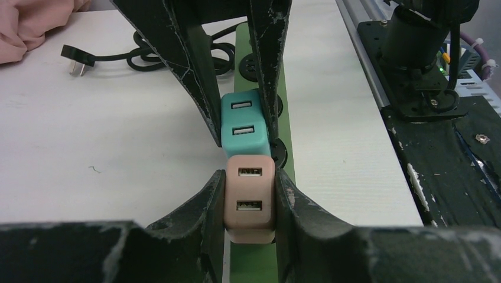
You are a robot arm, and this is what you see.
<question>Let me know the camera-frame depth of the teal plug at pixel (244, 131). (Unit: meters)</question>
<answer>0.140</answer>
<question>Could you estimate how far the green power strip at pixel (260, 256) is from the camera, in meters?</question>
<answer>0.154</answer>
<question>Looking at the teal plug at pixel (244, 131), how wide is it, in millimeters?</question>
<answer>24</answer>
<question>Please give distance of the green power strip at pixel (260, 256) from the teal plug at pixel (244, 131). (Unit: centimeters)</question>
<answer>7.7</answer>
